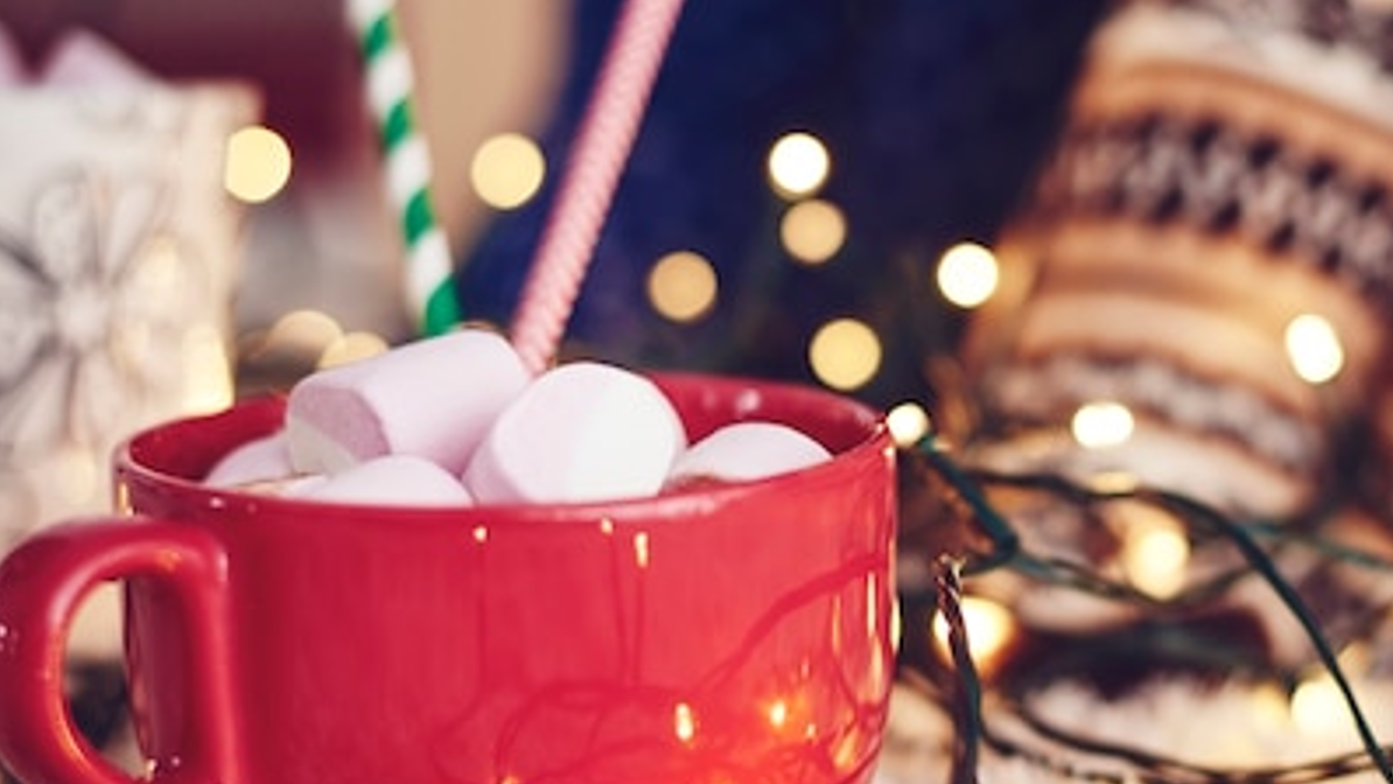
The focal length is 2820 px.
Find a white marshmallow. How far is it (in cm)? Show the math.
Position in the image: (404, 404)
Opposite edges: (288, 435), (523, 369)
Apparent span = sqrt((523 - 288)^2 + (435 - 369)^2) = 244 px
Real span ≈ 3.4 cm
Depth = focal length * real span / apparent span = 2820 * 3.4 / 244 = 39.3 cm
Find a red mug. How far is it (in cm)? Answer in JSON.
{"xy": [470, 677], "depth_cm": 35.6}
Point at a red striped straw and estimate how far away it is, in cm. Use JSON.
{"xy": [600, 155], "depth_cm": 45.7}
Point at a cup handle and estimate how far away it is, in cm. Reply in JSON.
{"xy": [36, 680], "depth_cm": 35.4}
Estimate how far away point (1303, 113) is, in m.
0.55
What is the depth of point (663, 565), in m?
0.36
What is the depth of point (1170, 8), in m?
0.56
